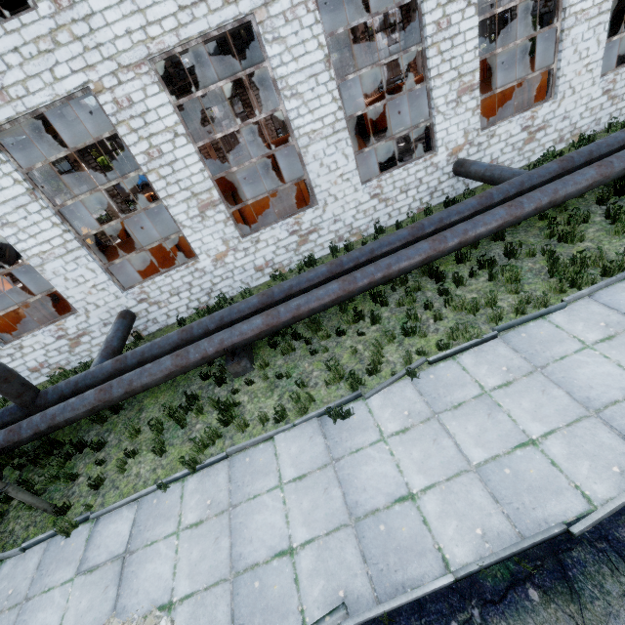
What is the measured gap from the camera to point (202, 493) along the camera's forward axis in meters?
5.95

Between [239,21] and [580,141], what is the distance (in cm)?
1151

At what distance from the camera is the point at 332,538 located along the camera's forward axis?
4.66m

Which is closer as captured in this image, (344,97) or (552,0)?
(552,0)

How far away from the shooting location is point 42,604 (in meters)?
5.39

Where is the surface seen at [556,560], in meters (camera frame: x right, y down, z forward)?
(2.89, 2.94, 3.71)

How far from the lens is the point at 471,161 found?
10.5m

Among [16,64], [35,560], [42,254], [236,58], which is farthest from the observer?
[236,58]

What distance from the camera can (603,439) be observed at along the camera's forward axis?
4.45m

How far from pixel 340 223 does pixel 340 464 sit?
8.28 metres

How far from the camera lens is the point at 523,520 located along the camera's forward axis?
160 inches

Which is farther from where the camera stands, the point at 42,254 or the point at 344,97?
the point at 344,97

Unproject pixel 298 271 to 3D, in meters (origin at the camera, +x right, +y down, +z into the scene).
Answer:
(-0.48, -1.38, 10.64)

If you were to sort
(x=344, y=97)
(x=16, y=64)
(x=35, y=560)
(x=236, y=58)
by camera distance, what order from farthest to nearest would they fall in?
(x=344, y=97) > (x=236, y=58) > (x=16, y=64) > (x=35, y=560)

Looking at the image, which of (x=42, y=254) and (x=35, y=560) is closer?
(x=35, y=560)

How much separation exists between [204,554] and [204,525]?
438mm

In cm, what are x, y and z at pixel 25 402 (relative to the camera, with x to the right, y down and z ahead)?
(-752, 237, 820)

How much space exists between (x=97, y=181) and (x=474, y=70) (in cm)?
2570

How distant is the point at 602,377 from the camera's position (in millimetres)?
5094

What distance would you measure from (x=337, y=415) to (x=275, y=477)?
1574mm

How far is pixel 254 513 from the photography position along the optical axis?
17.5ft

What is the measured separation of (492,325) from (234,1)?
980 cm

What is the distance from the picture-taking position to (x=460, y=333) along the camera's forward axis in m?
6.38
